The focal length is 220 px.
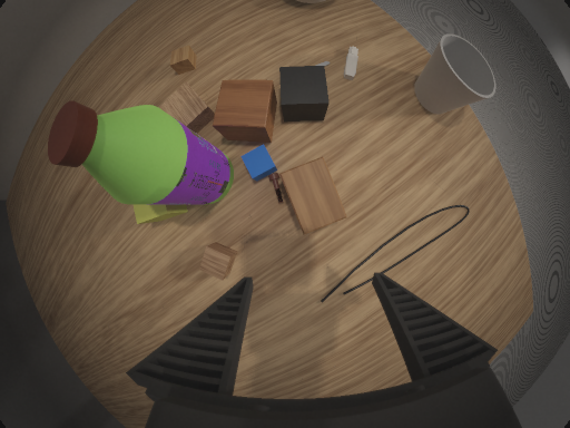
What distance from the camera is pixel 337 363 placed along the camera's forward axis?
0.796ft

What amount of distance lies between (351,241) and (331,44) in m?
0.258

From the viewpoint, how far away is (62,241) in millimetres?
263

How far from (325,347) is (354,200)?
18.9 cm

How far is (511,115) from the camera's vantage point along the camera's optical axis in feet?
2.937

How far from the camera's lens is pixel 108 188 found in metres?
0.097

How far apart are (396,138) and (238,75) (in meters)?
0.211

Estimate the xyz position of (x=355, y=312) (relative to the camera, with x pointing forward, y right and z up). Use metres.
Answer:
(0.239, 0.086, -0.120)

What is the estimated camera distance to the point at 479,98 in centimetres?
13.9

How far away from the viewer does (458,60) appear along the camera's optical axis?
6.36 inches

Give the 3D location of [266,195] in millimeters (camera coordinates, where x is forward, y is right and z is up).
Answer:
(239, -20, 20)

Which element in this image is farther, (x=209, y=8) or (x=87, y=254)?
(x=87, y=254)

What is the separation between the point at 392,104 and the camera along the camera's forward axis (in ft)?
0.741

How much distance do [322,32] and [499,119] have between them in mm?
1677

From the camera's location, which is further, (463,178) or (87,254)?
(87,254)

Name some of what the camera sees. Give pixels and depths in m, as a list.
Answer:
- bottle [140,155]: 0.095 m
- bolt [276,185]: 0.229 m
- block [303,93]: 0.187 m
- cube [258,163]: 0.212 m

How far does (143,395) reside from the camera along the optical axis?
0.882 feet
